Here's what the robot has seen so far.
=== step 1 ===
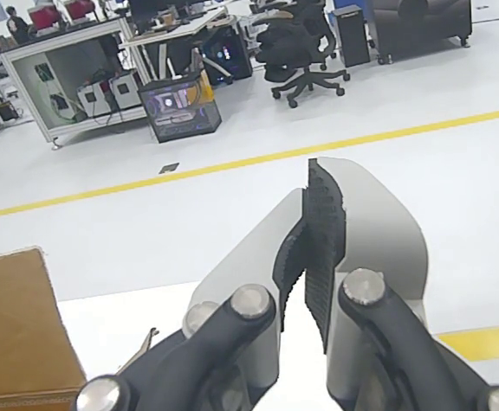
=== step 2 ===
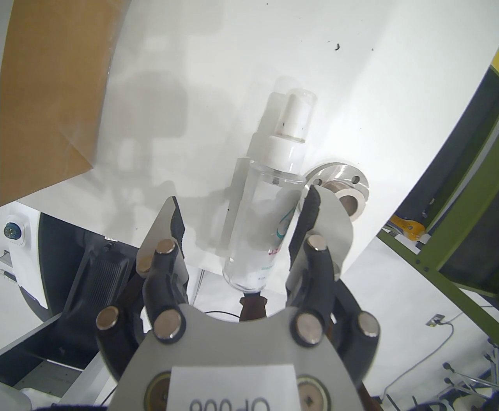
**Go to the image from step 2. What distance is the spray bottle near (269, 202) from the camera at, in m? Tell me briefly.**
0.12 m.

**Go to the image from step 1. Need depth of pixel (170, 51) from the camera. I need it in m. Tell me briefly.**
I'd estimate 3.21 m.

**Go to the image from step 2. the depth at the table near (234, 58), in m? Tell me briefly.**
0.12 m.

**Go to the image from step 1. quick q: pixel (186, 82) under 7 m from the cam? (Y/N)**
Y

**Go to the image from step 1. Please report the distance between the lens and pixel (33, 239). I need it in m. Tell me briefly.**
Maybe 2.48 m.

